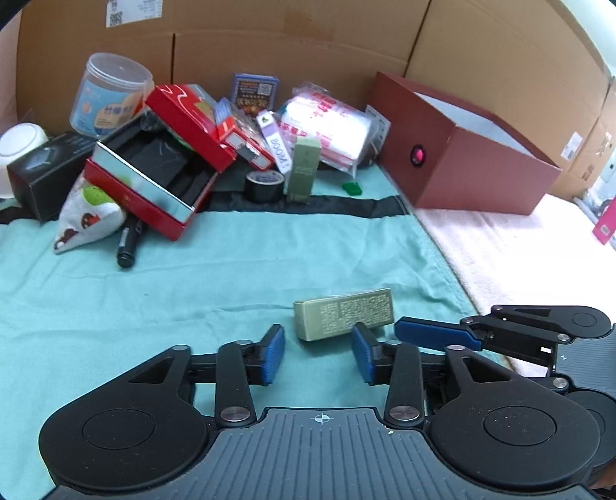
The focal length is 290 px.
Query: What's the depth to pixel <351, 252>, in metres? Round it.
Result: 0.24 m
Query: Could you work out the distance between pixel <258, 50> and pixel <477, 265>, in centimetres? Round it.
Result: 37 cm
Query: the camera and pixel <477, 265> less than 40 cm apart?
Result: Yes
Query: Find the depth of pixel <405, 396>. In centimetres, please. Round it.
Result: 7 cm
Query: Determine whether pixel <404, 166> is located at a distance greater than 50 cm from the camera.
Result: No
